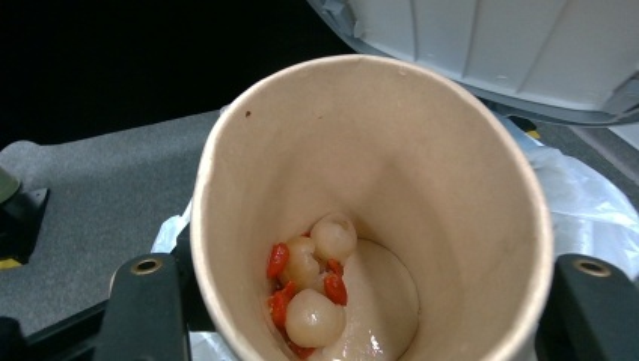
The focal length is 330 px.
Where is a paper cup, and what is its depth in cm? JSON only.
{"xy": [356, 136], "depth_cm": 11.6}
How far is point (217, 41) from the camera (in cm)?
115.9
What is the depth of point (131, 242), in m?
1.133
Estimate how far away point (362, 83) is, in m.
0.095
